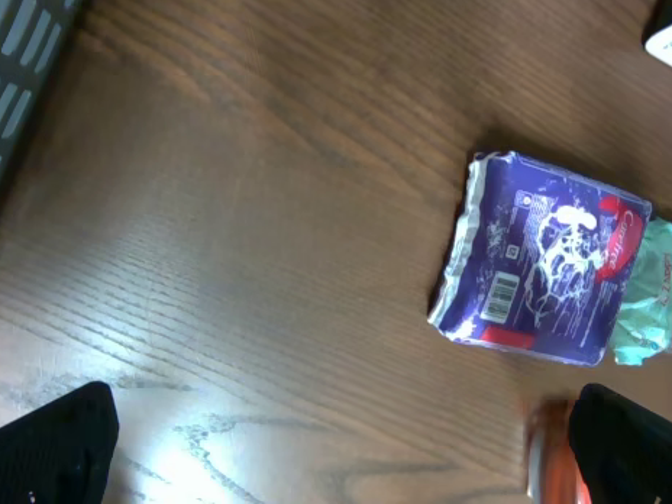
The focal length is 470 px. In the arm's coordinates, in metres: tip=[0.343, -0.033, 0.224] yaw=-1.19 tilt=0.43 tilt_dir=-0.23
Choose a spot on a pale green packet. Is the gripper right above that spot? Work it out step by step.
Pale green packet: at (658, 296)
Where the gripper would land: (252, 258)
Error right in the image: about 0.294 m
Error up in the image: about -0.029 m
Image right, in the arm's axes = (cos(yaw), sin(yaw)) = (cos(-1.19), sin(-1.19)) = (0.372, -0.928)
Image up, in the arm's axes = (-sin(yaw), cos(yaw)) = (0.928, 0.372)
Move = error right * image right + error up * image up = 0.294 * (0.372, -0.928) + (-0.029) * (0.928, 0.372) = (0.082, -0.284) m
New position = tip + move = (0.343, -0.033) + (0.082, -0.284) = (0.425, -0.317) m
Distance to move = sqrt(0.082^2 + (-0.284)^2) = 0.296 m
Lined up (within 0.02 m)? 0.296 >= 0.02, so no
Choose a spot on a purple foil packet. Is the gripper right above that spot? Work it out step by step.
Purple foil packet: at (548, 236)
Where the gripper would land: (252, 258)
Error right in the image: about 0.183 m
Error up in the image: about 0.018 m
Image right, in the arm's axes = (cos(yaw), sin(yaw)) = (cos(-1.19), sin(-1.19)) = (0.372, -0.928)
Image up, in the arm's axes = (-sin(yaw), cos(yaw)) = (0.928, 0.372)
Move = error right * image right + error up * image up = 0.183 * (0.372, -0.928) + 0.018 * (0.928, 0.372) = (0.085, -0.163) m
New position = tip + move = (0.343, -0.033) + (0.085, -0.163) = (0.428, -0.196) m
Distance to move = sqrt(0.085^2 + (-0.163)^2) = 0.184 m
Lined up (within 0.02 m)? 0.184 >= 0.02, so no
